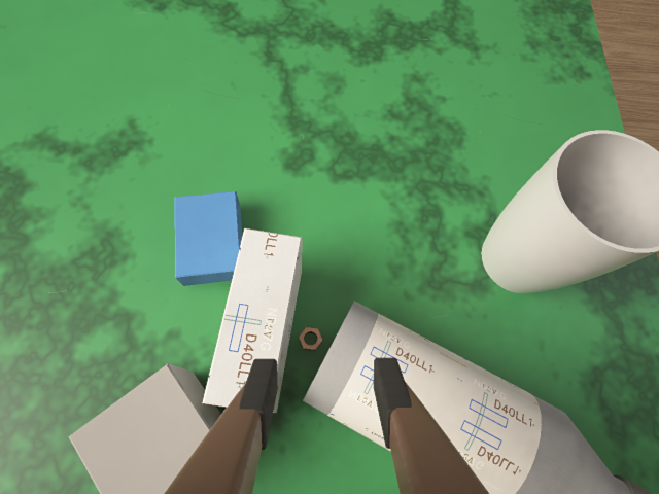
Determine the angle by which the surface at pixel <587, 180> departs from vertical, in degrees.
around 2 deg

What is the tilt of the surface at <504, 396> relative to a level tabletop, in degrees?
around 35 deg

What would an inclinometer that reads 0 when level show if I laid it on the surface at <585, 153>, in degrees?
around 89 deg

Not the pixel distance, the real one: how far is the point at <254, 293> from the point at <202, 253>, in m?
around 0.07 m

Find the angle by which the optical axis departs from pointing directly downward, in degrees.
around 22 deg

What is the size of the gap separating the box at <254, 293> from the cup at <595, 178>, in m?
around 0.12 m

